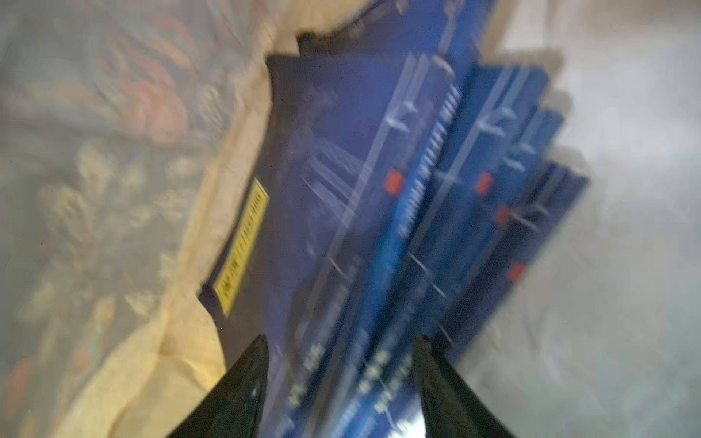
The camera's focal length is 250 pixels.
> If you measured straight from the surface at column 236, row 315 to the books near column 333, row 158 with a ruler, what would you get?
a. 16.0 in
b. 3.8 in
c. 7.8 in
b
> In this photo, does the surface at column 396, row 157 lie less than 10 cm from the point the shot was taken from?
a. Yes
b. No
a
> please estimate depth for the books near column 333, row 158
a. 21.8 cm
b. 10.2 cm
b
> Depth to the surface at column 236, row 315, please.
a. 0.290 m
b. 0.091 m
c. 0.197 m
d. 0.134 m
d
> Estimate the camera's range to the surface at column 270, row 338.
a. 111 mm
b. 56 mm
a
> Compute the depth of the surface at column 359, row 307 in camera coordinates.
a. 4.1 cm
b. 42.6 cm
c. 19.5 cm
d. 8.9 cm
d
